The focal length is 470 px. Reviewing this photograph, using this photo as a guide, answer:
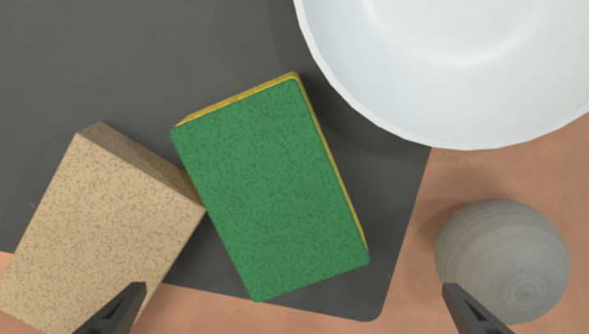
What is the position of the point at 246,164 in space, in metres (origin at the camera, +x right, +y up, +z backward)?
(-0.020, 0.001, -0.199)

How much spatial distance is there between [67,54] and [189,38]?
59 millimetres

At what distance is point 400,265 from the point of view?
24.9cm

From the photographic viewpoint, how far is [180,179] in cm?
22.4

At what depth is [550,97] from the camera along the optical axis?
7.80 inches

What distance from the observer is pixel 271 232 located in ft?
0.684

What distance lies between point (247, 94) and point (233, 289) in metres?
0.113

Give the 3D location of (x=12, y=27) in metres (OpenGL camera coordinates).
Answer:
(-0.132, 0.065, -0.216)

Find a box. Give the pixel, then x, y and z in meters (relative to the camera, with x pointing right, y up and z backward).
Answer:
[98,232], at (-0.092, -0.030, -0.217)

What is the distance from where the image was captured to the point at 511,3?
0.205 meters

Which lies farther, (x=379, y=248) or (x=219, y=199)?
(x=379, y=248)

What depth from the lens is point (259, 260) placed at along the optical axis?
8.37 inches

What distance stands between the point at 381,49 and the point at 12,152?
0.189m

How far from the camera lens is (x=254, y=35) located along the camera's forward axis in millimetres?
215

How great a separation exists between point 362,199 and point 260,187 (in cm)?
6.2

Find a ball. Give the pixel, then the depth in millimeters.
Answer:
(504, 258), 190 millimeters

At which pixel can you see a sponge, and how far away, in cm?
(272, 188), 20.2 cm

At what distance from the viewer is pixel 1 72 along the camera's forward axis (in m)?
0.222

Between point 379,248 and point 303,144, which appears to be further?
point 379,248
